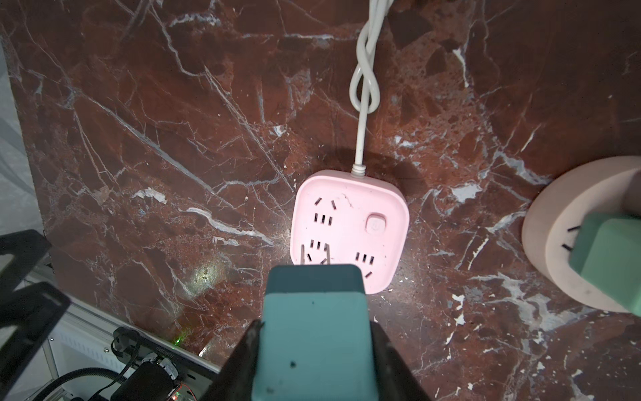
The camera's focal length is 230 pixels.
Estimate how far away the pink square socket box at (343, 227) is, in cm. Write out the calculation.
Real span ~ 9.8 cm
Endpoints: (293, 212), (403, 246)
Span in pixels = sqrt((403 - 293)**2 + (246 - 212)**2) = 115 px
Distance = focal length * real span / span in pixels = 230 * 9.8 / 115 = 19.6 cm
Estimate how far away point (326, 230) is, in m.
0.202
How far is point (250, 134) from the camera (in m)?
0.226
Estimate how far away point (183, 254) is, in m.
0.299
